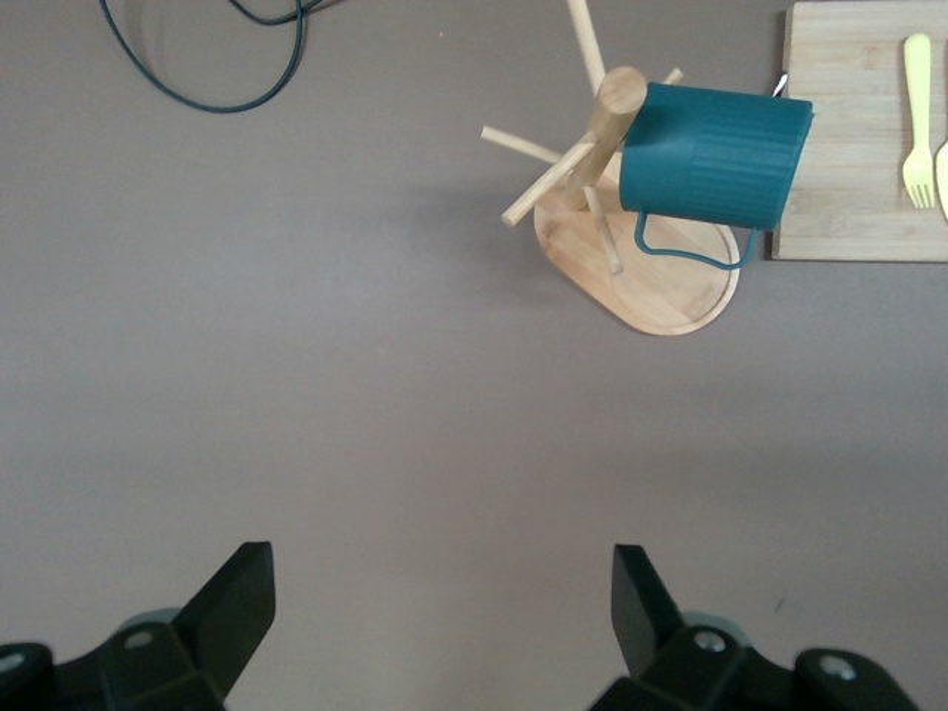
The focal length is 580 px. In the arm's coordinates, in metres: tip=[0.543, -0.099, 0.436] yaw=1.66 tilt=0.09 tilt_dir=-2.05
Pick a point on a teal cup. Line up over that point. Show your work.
Teal cup: at (708, 156)
Going straight down, the gripper lands at: (503, 405)
Gap right in the picture ≈ 0.134 m
Gap up in the picture ≈ 0.173 m
Picture right, in the arm's axes = (cos(yaw), sin(yaw)) = (cos(1.66), sin(1.66)) = (-0.089, 0.996)
Picture up, in the arm's axes = (-sin(yaw), cos(yaw)) = (-0.996, -0.089)
Move = gap right · picture right + gap up · picture up = 0.134 · (-0.089, 0.996) + 0.173 · (-0.996, -0.089) = (-0.184, 0.118) m
New position = tip + move = (0.543, -0.099) + (-0.184, 0.118) = (0.359, 0.019) m
Distance to move = √((-0.184)² + 0.118²) = 0.219 m
Lined up before the move (within 0.02 m)? 0.219 ≥ 0.02, so no
